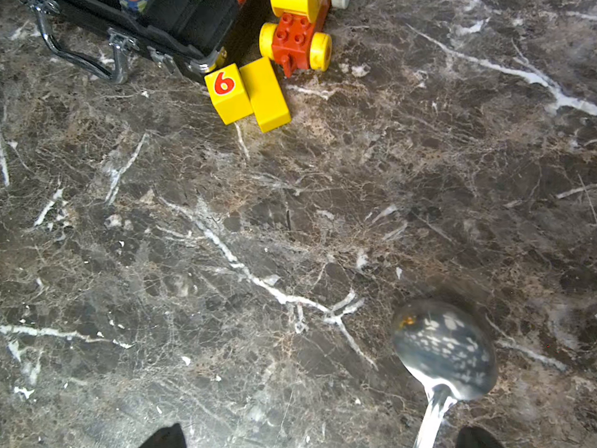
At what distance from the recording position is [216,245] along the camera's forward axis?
0.918 feet

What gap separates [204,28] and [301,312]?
25.1 cm

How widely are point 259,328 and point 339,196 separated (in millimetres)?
122

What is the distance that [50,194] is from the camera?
0.32m

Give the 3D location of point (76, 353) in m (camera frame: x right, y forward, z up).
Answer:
(-0.186, 0.271, -0.102)

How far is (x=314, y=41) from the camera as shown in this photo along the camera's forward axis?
291 millimetres

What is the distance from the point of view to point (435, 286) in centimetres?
24.2

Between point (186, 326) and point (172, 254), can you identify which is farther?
point (172, 254)

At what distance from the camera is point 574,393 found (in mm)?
206

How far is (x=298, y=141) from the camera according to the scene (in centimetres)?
29.5

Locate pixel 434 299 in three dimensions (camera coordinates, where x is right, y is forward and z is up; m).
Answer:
(0.101, 0.230, -0.053)

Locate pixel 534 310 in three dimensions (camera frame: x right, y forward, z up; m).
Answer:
(0.176, 0.226, -0.060)

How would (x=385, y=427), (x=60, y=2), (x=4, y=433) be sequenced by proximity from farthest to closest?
(x=60, y=2) → (x=4, y=433) → (x=385, y=427)

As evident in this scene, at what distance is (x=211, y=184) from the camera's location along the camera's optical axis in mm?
297

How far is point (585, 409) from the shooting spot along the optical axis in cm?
20.2

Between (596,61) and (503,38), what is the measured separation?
0.254 ft

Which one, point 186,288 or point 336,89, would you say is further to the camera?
point 336,89

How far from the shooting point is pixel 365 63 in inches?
12.09

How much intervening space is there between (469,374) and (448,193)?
13.2 cm

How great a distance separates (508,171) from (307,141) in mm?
169

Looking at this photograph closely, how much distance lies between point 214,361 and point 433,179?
22.6 cm

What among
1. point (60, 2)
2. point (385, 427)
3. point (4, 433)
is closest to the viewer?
point (385, 427)

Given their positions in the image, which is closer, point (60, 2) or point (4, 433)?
point (4, 433)
